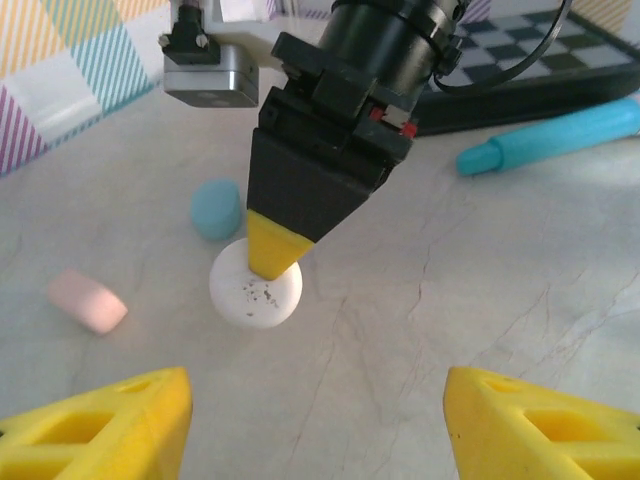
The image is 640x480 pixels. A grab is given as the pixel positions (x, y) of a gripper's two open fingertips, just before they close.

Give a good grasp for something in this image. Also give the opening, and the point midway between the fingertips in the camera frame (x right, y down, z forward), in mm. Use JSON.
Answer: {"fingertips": [[69, 340], [120, 289]], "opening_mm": 48, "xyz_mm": [-160, 54, 286]}

